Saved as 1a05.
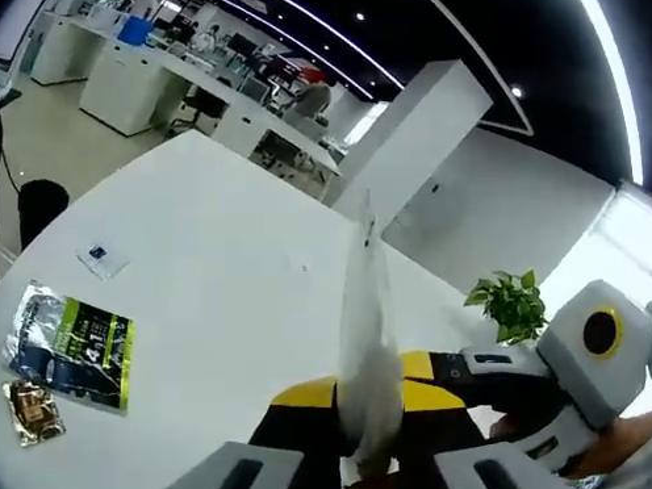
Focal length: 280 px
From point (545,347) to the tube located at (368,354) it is 13.6 cm.
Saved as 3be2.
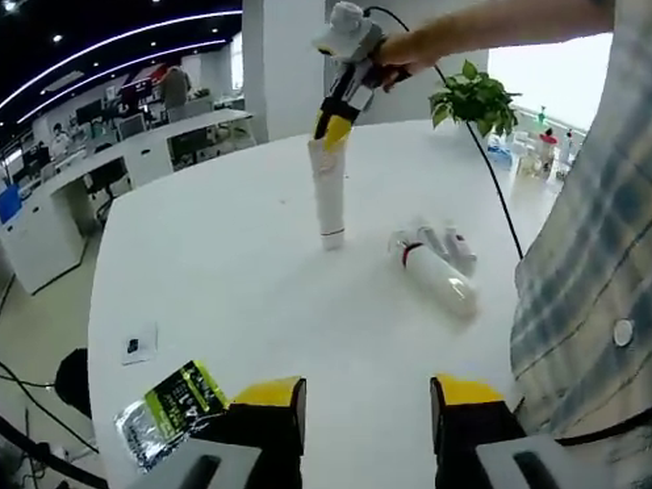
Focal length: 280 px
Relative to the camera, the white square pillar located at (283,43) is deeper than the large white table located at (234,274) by 171.3 cm.
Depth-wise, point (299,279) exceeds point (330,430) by 18.6 cm.
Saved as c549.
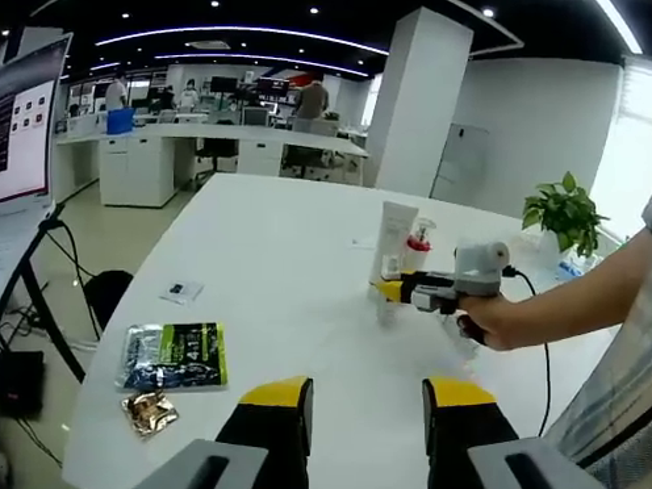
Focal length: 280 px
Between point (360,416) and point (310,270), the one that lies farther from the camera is point (310,270).
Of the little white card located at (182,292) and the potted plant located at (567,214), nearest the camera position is the little white card.
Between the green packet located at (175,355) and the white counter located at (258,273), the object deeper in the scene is the white counter.
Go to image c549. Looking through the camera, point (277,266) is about 55.7 cm away.
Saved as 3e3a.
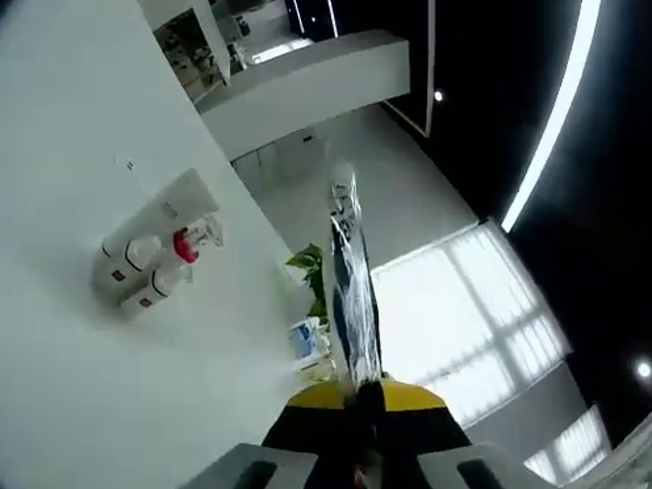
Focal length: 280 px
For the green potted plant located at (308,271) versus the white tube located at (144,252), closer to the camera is the white tube.
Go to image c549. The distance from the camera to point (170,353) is 31.4 cm.
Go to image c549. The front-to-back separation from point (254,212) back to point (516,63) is 141.1 cm.
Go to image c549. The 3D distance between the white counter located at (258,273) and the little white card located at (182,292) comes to 15.3 cm.
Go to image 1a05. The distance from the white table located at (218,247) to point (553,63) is 269.2 cm.
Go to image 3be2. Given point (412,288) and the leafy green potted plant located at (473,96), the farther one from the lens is the leafy green potted plant located at (473,96).
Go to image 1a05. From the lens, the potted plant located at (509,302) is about 88.1 cm away.
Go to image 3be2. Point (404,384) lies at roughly 26.3 cm from the camera.
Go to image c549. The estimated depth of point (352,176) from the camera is 395.5 cm.
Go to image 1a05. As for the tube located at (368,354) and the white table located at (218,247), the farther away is the white table.
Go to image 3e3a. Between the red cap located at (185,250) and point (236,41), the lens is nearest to the red cap located at (185,250).
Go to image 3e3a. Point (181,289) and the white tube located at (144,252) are 22.1 cm apart.
